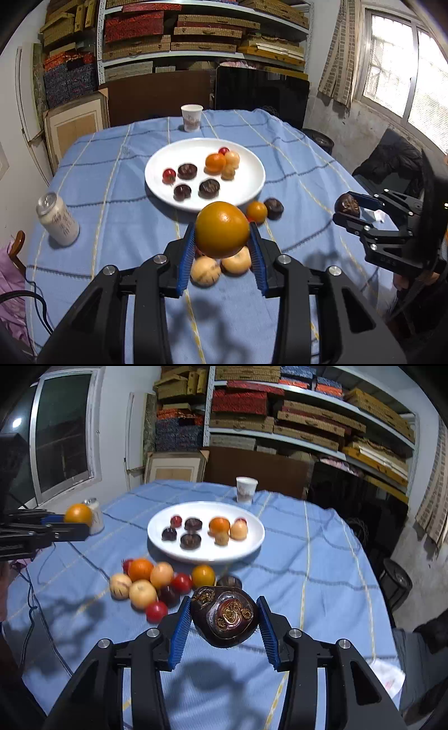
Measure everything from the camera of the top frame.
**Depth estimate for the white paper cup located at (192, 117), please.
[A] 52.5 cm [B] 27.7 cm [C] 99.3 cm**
[A]

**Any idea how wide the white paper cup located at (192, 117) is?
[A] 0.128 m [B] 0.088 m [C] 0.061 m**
[C]

